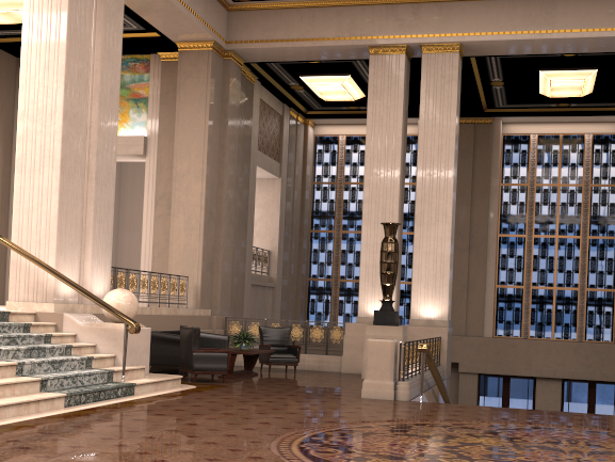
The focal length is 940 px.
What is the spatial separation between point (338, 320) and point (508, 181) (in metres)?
5.85

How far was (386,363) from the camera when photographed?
12673 millimetres

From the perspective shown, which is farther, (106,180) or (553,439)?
(106,180)

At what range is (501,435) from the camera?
9.35 metres

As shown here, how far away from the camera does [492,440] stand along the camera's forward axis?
8974 mm

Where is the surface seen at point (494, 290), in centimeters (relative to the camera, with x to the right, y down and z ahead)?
(479, 155, 2428)

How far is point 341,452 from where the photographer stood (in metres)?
7.66

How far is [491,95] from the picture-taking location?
2291 centimetres

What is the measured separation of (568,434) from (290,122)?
15.9 metres

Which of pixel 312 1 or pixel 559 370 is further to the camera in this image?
pixel 559 370

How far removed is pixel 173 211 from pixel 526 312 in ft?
34.7

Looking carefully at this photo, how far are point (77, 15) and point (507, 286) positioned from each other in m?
14.9

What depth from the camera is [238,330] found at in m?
18.9

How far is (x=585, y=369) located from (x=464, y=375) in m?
2.95

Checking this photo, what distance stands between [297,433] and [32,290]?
558 centimetres

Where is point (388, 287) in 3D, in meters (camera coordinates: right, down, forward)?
(1.44, 1.01, 16.72)

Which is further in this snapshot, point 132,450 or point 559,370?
point 559,370

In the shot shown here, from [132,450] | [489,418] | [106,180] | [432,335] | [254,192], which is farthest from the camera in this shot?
[254,192]

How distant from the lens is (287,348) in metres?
17.5

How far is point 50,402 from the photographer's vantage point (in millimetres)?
9520

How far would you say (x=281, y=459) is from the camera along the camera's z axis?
7.17m

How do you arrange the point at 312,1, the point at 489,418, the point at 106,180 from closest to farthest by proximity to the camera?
the point at 489,418 < the point at 106,180 < the point at 312,1

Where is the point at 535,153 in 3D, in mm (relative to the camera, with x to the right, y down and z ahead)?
(5944, -2011, 24910)
